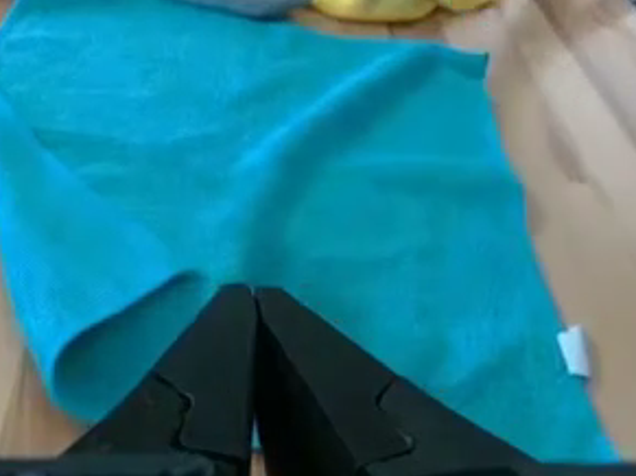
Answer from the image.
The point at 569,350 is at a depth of 0.305 metres.
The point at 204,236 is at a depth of 0.295 metres.
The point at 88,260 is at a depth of 0.259 metres.
